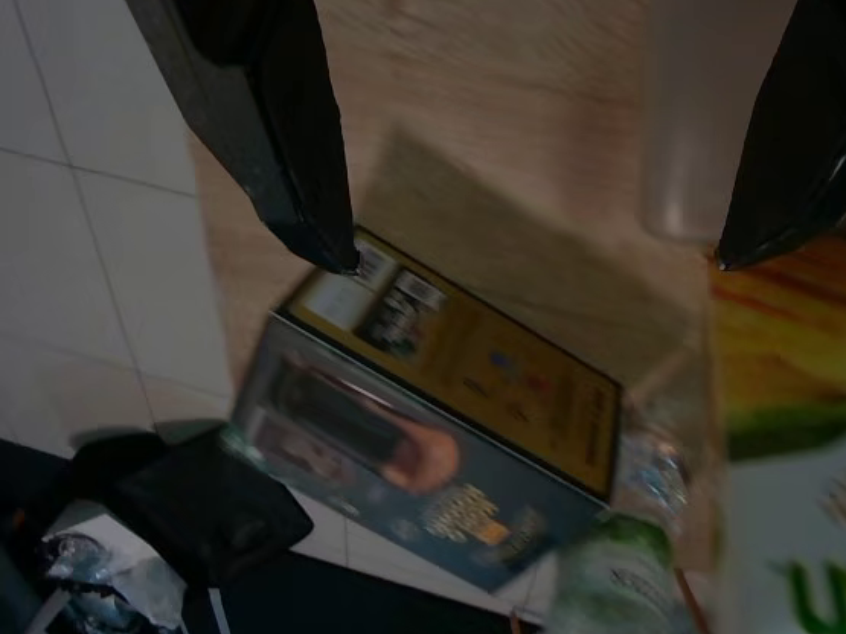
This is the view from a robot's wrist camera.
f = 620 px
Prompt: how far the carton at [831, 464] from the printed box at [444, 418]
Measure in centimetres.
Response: 12.4 cm

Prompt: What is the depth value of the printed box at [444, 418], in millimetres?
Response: 221 mm

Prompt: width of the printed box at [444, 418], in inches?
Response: 5.4 in

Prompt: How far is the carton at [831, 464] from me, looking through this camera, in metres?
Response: 0.140 m

